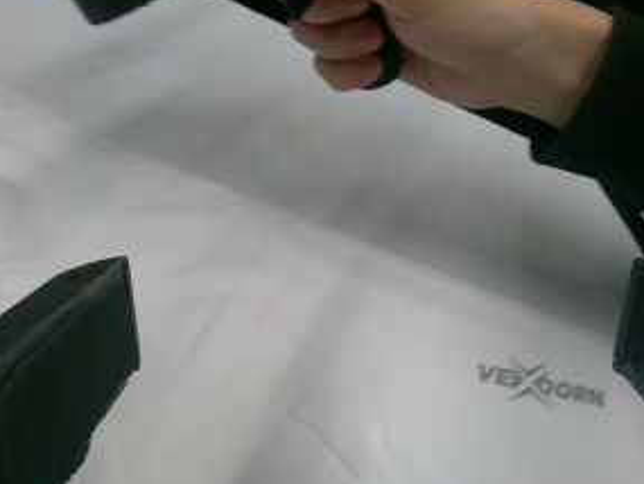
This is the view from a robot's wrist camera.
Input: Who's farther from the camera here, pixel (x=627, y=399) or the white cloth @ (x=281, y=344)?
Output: pixel (x=627, y=399)
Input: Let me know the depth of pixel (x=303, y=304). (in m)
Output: 0.230
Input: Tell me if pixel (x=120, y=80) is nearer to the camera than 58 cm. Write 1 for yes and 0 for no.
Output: 1
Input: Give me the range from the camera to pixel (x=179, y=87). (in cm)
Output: 32.3
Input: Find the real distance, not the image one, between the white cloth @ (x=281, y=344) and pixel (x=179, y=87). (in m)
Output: 0.198
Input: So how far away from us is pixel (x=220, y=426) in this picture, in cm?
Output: 18.0
